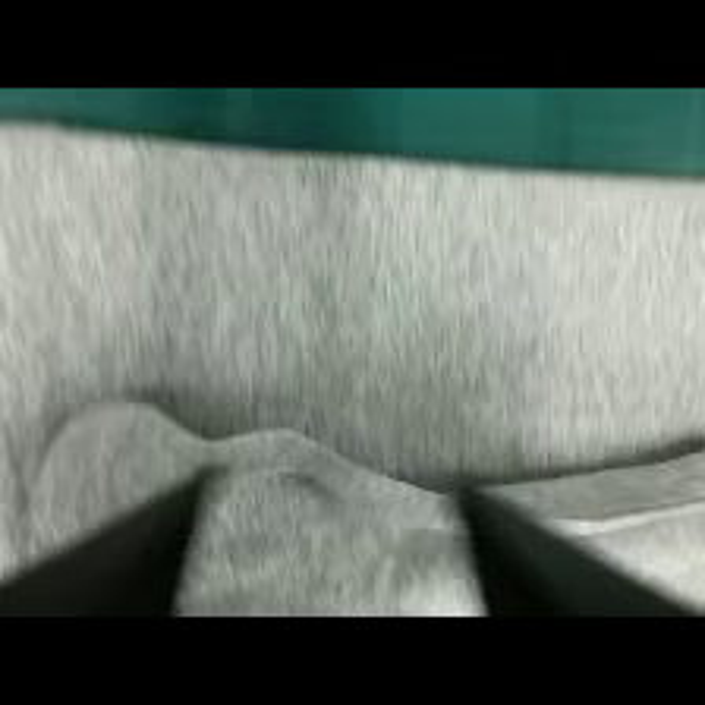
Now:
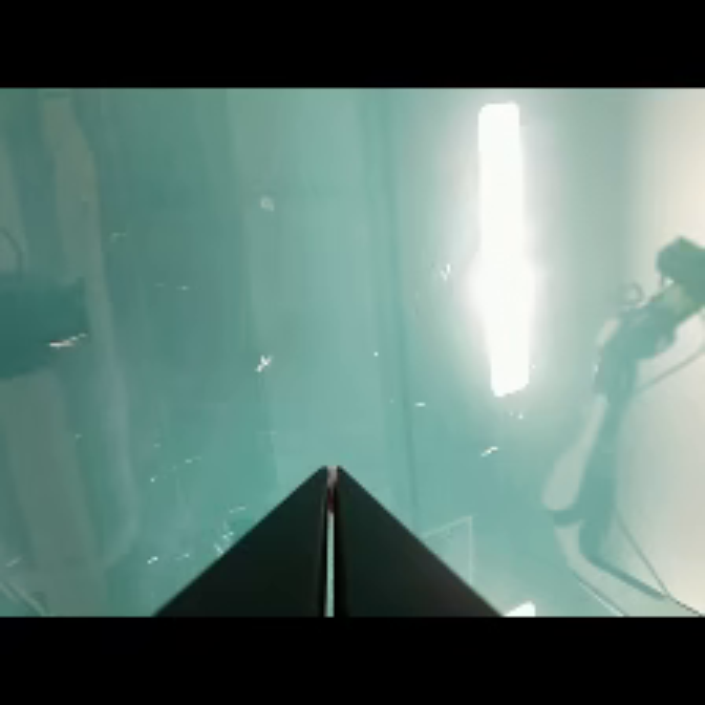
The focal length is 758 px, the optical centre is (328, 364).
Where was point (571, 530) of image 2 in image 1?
out of view
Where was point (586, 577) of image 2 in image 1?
out of view
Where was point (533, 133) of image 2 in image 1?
out of view
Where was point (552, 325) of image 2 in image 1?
out of view
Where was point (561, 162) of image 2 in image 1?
out of view
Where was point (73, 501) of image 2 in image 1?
out of view
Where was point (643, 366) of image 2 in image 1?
out of view
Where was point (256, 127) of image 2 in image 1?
out of view
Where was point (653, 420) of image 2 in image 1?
out of view
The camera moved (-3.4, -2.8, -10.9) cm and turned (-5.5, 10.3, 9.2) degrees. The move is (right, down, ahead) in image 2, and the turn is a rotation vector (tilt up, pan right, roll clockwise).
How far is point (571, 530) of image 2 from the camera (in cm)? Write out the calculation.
In image 1: out of view, so can't triangulate
Estimated depth ≈ 42.9 cm
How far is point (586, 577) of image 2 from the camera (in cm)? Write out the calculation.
In image 1: out of view, so can't triangulate
Estimated depth ≈ 44.5 cm
